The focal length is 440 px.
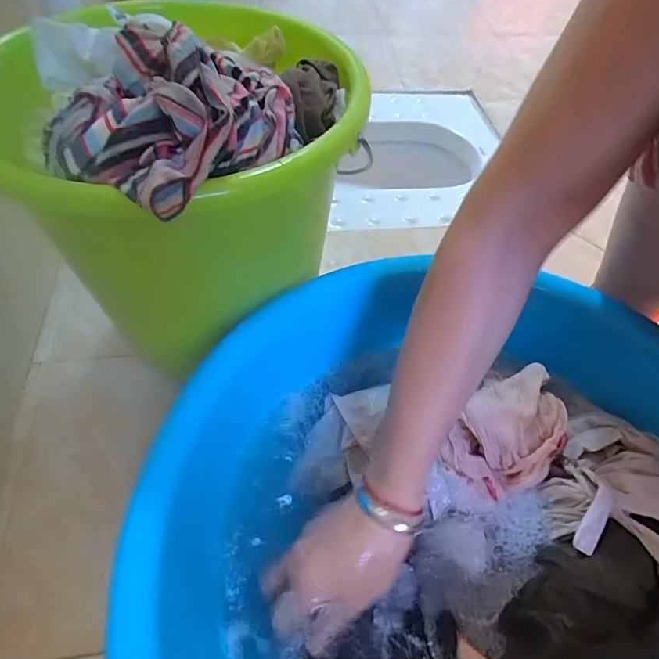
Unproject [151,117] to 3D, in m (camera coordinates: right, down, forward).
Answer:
(-0.105, -0.125, 0.260)

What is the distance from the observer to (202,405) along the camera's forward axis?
36.9 centimetres

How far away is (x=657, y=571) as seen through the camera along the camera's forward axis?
335mm

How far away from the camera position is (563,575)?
1.079ft

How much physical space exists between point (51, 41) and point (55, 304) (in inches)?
12.36

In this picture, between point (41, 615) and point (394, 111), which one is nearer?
point (41, 615)

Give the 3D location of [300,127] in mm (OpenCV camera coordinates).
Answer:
(-23, -157, 342)

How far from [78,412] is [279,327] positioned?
0.893 feet

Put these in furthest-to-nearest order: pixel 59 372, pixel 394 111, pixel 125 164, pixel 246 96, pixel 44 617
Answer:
pixel 394 111 → pixel 59 372 → pixel 44 617 → pixel 246 96 → pixel 125 164

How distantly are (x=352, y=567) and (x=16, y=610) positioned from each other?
316 mm

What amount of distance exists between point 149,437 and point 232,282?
0.21 meters

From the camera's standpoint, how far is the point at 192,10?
44.0cm

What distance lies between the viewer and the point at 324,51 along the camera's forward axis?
1.301 feet

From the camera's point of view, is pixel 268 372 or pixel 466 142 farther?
pixel 466 142

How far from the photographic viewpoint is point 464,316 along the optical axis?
11.59 inches

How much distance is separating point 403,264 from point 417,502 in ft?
0.71

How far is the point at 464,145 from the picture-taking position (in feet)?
3.28

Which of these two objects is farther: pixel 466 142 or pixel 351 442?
pixel 466 142

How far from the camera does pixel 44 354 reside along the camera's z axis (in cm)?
53.0

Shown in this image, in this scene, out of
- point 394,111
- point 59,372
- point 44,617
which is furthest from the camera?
point 394,111

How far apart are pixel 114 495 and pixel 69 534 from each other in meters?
0.05

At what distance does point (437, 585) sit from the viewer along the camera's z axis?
1.200 feet

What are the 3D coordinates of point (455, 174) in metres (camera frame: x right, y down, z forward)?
(0.293, -0.360, 1.019)
